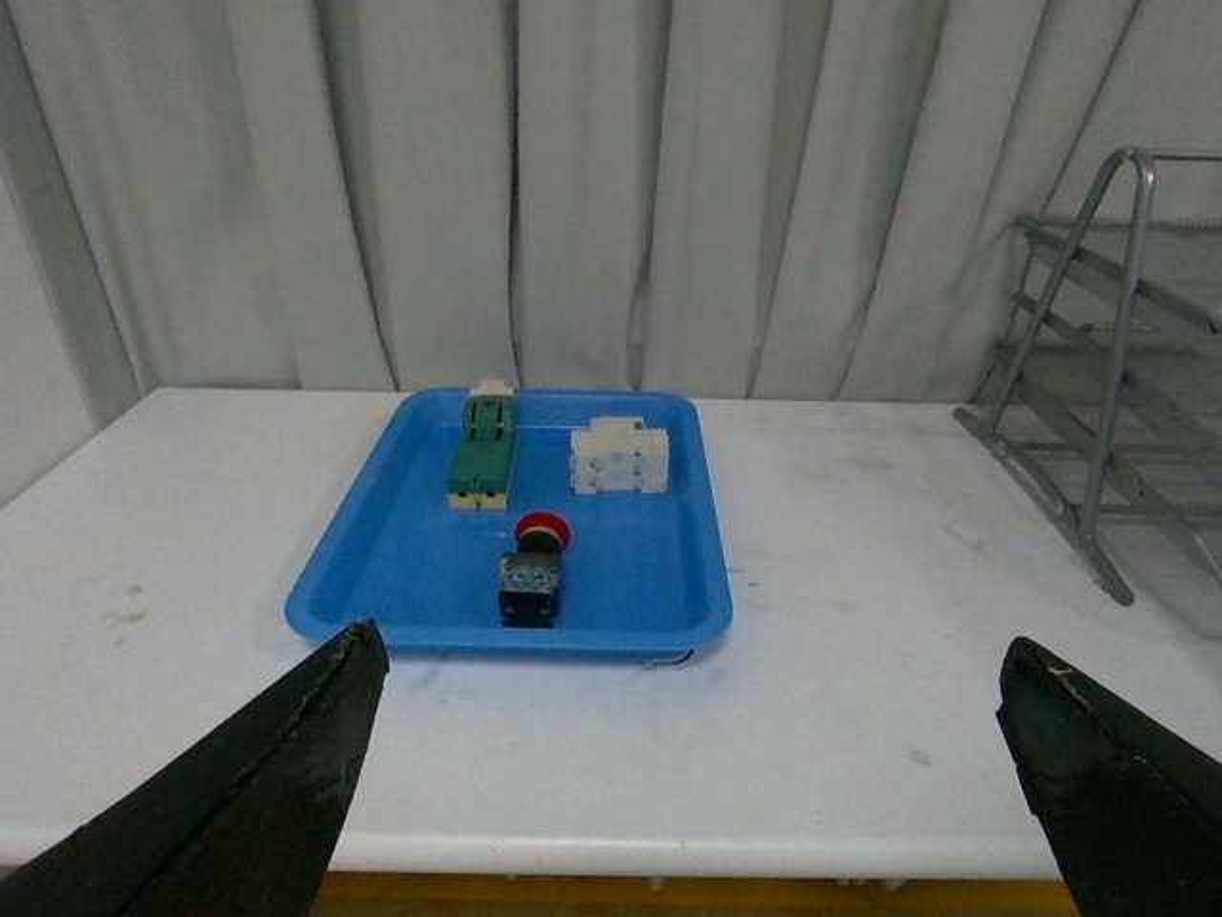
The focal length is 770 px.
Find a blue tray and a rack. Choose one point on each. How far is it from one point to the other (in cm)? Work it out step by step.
Blue tray: pixel (405, 562), depth ≈ 53.6 cm
Rack: pixel (1110, 367), depth ≈ 50.6 cm
Offset across the image ≈ 49.7 cm
Depth offset = 53.6 − 50.6 = 3.0 cm
Total distance = √(offset across the image² + depth offset²) = √(49.7² + 3.0²) = 49.8 cm
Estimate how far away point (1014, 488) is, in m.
0.632
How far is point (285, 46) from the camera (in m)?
0.577
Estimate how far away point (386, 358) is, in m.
0.731
